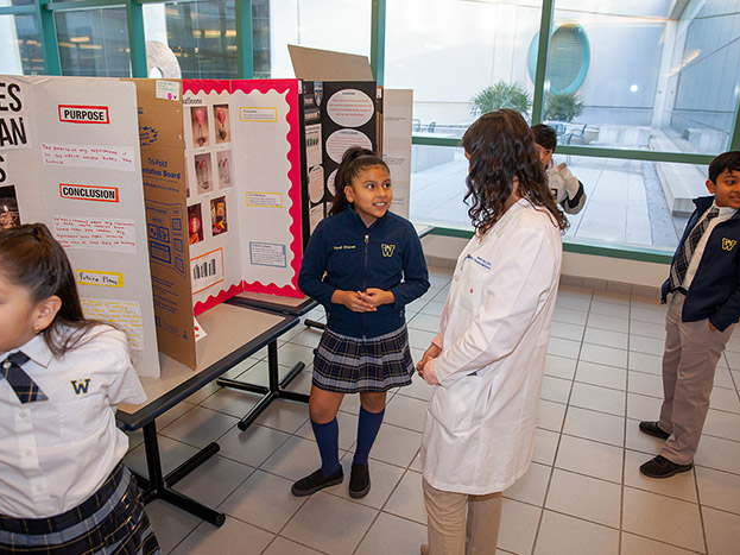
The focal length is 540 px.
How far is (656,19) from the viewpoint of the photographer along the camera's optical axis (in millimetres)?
4923

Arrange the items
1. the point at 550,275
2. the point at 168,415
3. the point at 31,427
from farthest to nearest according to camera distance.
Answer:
the point at 168,415 > the point at 550,275 > the point at 31,427

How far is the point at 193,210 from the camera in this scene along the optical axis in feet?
7.12

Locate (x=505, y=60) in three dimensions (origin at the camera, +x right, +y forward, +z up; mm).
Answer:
(1360, 5426, 2182)

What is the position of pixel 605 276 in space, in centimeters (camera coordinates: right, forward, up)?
(224, 514, 1)

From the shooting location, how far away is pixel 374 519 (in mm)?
2262

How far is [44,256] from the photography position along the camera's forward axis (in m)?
1.12

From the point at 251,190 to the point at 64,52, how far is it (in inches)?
275

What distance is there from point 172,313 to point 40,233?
28.2 inches

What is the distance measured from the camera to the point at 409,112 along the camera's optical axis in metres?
4.05

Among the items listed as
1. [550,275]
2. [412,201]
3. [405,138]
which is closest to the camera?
[550,275]

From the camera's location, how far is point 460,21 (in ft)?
18.5

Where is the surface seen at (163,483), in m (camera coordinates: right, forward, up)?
(-0.91, 2.38, -0.91)

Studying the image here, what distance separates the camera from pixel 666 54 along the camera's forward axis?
494 centimetres

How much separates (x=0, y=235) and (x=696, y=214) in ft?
8.96

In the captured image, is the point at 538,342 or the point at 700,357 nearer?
the point at 538,342

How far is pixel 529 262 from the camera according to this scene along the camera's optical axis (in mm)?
1372

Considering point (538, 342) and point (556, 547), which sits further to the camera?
point (556, 547)

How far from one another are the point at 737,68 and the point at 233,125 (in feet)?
14.7

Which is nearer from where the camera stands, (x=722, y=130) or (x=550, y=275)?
(x=550, y=275)

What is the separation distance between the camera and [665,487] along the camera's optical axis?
8.20ft

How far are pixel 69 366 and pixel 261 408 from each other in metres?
1.94

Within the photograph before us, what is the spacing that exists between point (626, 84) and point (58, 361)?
17.7 ft
